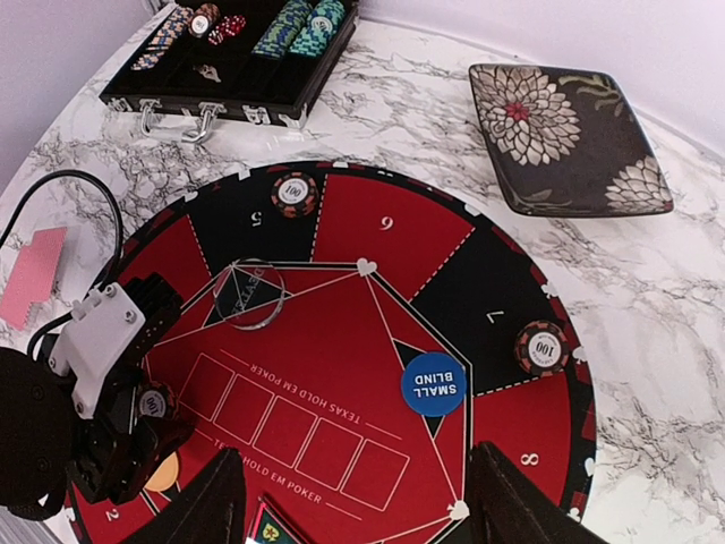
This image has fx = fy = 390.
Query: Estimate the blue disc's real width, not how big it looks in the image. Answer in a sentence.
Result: In reality, the blue disc is 1.9 in wide.
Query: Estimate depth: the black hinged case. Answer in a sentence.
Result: The depth of the black hinged case is 14.9 in.
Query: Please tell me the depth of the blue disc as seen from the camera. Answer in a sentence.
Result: The photo places the blue disc at a depth of 10.8 in.
